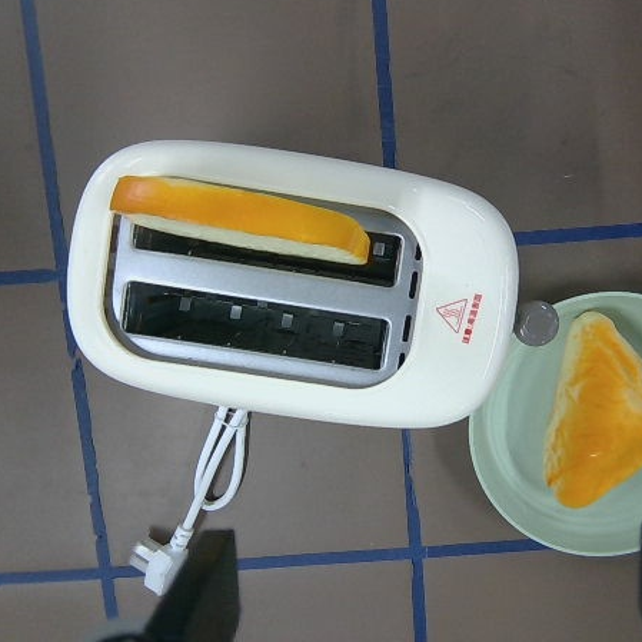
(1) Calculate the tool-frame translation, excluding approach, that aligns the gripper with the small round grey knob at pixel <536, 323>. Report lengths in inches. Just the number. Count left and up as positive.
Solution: -3, 1
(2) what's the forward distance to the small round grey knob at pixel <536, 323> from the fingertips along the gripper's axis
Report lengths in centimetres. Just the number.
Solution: 19
